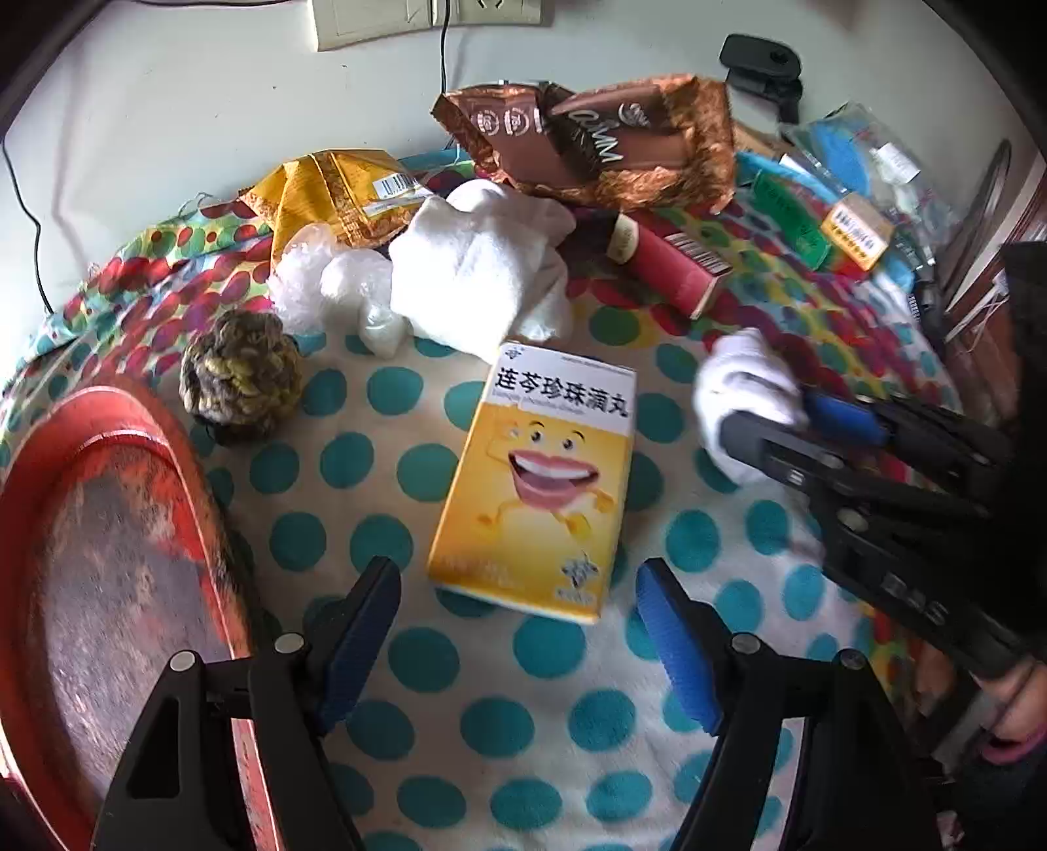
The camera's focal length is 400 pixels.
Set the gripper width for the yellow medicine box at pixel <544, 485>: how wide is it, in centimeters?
5.1 cm
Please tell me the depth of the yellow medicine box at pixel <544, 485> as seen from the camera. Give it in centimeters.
11.9 cm
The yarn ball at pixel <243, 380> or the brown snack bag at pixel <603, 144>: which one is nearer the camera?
the yarn ball
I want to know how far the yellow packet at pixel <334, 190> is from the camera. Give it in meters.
0.187 m
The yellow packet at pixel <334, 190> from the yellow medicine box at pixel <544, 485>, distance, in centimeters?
21.6 cm
